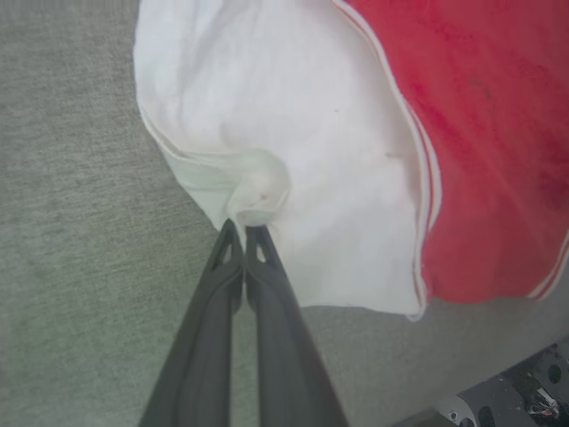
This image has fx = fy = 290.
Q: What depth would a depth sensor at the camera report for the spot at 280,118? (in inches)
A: 5 inches
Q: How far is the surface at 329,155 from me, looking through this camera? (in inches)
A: 5 inches
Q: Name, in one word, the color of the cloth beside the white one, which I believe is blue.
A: Red
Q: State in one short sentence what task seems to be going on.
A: The gripper seems to be grasping white fabric, perhaps to fold or move it.
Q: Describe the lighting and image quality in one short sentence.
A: The image looks hazy and low in contrast, with soft, dim lighting.
